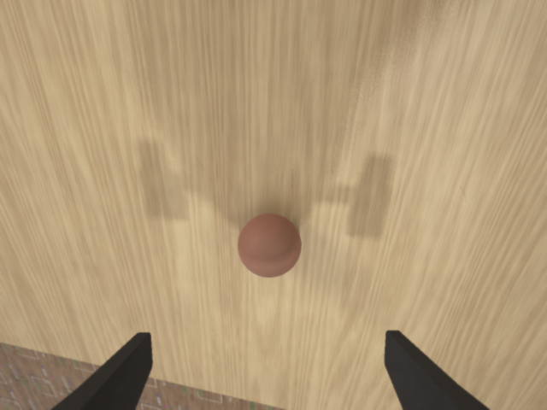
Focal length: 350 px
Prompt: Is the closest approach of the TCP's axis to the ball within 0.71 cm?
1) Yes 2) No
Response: 2) No

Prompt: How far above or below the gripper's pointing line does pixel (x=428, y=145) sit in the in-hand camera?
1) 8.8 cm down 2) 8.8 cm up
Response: 2) 8.8 cm up

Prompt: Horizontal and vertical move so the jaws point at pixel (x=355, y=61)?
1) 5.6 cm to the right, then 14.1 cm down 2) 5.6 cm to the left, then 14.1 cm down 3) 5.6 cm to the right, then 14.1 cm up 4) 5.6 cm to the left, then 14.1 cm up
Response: 3) 5.6 cm to the right, then 14.1 cm up

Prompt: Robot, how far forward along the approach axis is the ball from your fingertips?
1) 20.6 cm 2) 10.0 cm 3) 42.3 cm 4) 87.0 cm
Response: 2) 10.0 cm

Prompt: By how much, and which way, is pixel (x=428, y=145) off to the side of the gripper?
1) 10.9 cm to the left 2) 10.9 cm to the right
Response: 2) 10.9 cm to the right

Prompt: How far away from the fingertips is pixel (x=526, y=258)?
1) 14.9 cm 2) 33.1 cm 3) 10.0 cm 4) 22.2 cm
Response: 4) 22.2 cm

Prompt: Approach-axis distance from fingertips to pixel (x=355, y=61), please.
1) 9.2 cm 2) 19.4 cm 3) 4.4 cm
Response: 1) 9.2 cm

